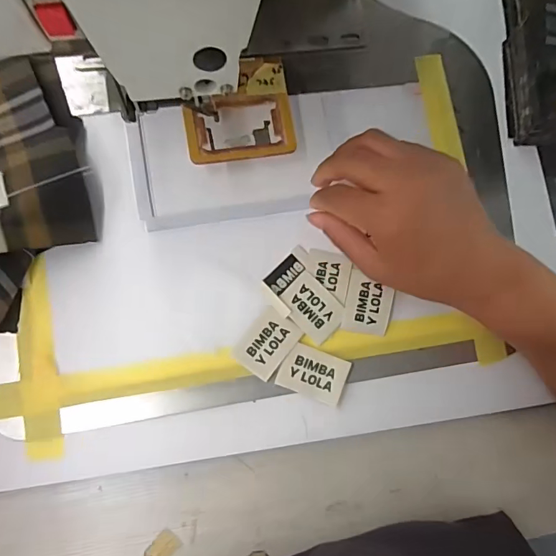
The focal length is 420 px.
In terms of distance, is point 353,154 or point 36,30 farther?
point 353,154

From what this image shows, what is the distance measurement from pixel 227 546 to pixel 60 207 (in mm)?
273

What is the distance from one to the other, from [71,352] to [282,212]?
18.8cm

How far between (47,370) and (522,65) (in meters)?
0.438

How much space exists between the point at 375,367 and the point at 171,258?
0.177 metres

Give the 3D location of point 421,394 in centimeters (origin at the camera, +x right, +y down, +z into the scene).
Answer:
(11.4, 9.3, 31.5)

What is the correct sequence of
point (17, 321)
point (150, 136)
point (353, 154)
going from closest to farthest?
point (353, 154) → point (17, 321) → point (150, 136)

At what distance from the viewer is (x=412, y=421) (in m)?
0.312

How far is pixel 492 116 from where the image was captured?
0.370m

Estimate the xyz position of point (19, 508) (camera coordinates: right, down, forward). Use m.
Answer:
(-0.187, 0.169, 0.299)

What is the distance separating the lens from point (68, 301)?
0.315 meters

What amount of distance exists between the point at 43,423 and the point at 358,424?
0.735ft

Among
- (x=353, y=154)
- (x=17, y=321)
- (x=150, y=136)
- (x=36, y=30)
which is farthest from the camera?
(x=150, y=136)

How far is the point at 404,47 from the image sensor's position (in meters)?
0.377

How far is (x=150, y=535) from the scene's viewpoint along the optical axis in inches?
11.64

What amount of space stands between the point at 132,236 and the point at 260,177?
10.9 cm

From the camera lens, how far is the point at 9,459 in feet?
0.950

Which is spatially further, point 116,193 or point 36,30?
point 116,193

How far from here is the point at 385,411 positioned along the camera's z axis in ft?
1.011

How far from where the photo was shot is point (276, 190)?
0.345 meters

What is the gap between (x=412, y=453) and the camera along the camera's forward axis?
31.2 cm

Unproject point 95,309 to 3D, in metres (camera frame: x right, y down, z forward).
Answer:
(-0.132, 0.025, 0.315)

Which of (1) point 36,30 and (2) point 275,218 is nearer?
(1) point 36,30
